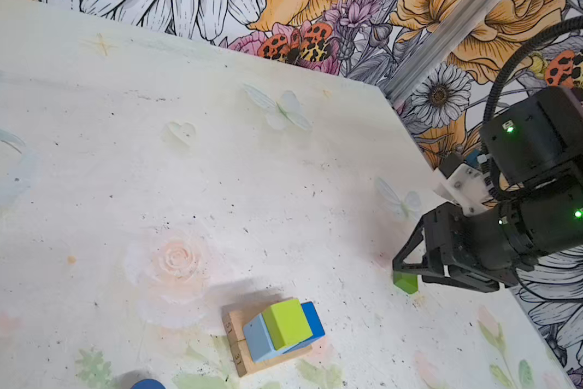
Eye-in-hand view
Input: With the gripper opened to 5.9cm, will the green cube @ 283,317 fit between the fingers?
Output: Yep.
